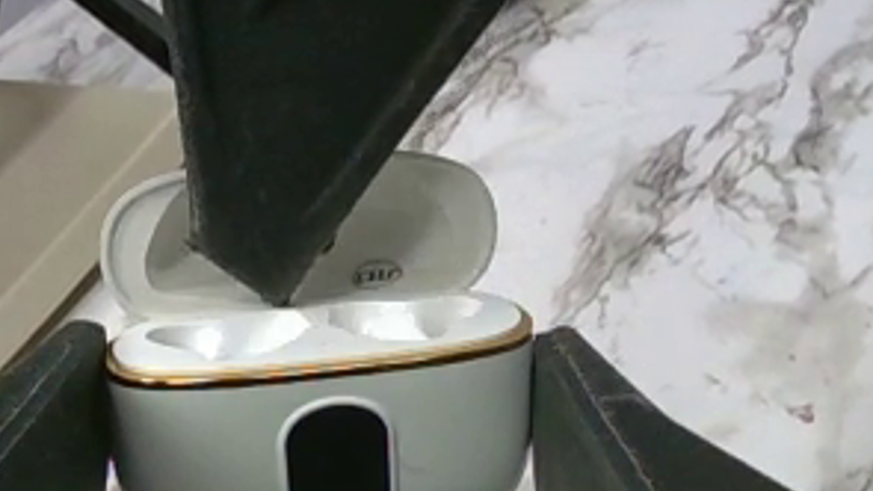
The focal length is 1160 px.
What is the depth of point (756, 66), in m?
0.49
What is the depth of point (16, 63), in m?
0.74
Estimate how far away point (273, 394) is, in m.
0.13
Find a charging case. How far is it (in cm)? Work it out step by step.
Pixel: (344, 427)
Edges: (110, 385), (531, 346)
Size in the image = √((531 − 110)² + (385 − 346)²) = 423 px
True size ≈ 5.0 cm
Distance = focal length × true size ÷ size in the image = 1160 × 5.0 ÷ 423 = 13.7 cm
